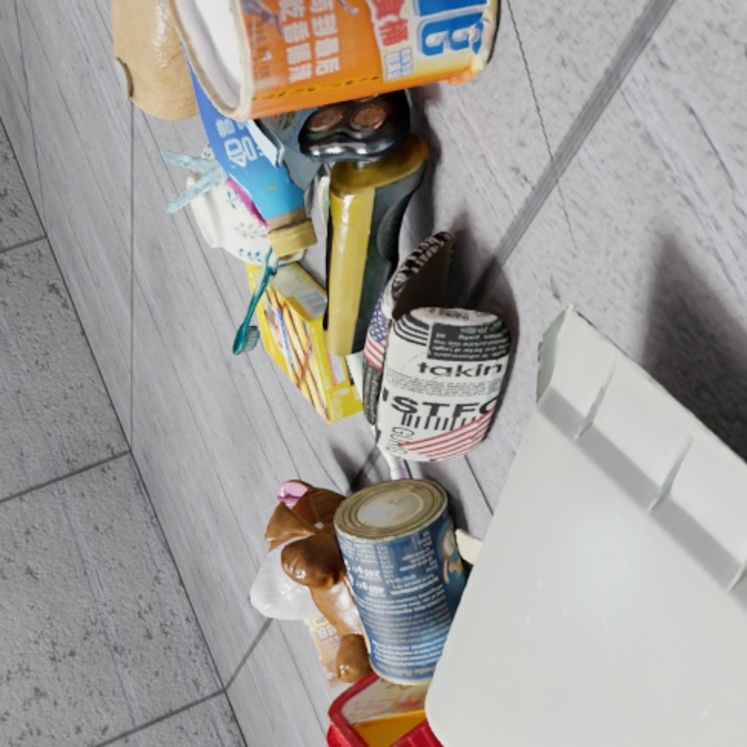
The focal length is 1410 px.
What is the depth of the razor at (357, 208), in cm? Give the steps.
Opposite edges: (327, 105), (360, 351)
Actual size across the line of sight ≈ 13.1 cm
Size in pixels = √((360 - 327)² + (351 - 105)²) = 248 px
Distance from the camera = focal length · actual size / size in pixels = 1410 · 13.1 / 248 = 74.5 cm
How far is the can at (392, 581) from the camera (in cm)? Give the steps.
Opposite edges: (383, 481), (432, 678)
Actual size across the line of sight ≈ 13.1 cm
Size in pixels = √((432 - 383)² + (678 - 481)²) = 203 px
Distance from the camera = focal length · actual size / size in pixels = 1410 · 13.1 / 203 = 91.0 cm
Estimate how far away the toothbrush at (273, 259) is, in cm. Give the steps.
Opposite edges: (236, 185), (234, 354)
Actual size across the line of sight ≈ 12.0 cm
Size in pixels = √((236 - 234)² + (354 - 185)²) = 169 px
Distance from the camera = focal length · actual size / size in pixels = 1410 · 12.0 / 169 = 100.1 cm
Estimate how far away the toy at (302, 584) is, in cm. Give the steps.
Opposite edges: (300, 480), (333, 687)
Actual size across the line of sight ≈ 15.7 cm
Size in pixels = √((333 - 300)² + (687 - 480)²) = 210 px
Distance from the camera = focal length · actual size / size in pixels = 1410 · 15.7 / 210 = 105.4 cm
